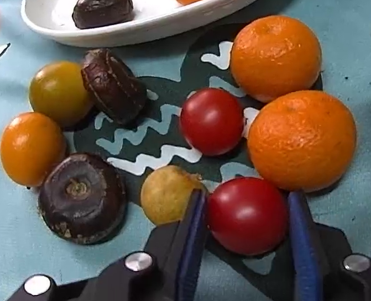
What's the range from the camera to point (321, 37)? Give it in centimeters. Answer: Roughly 18.4 centimeters
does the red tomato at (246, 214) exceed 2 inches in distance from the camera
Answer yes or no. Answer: Yes
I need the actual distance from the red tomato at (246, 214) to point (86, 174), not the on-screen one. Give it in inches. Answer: Roughly 3.0 inches
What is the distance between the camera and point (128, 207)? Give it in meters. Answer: Roughly 0.159 meters
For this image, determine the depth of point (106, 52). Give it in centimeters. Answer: Roughly 16.9 centimeters
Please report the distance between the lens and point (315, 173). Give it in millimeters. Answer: Roughly 119 millimeters
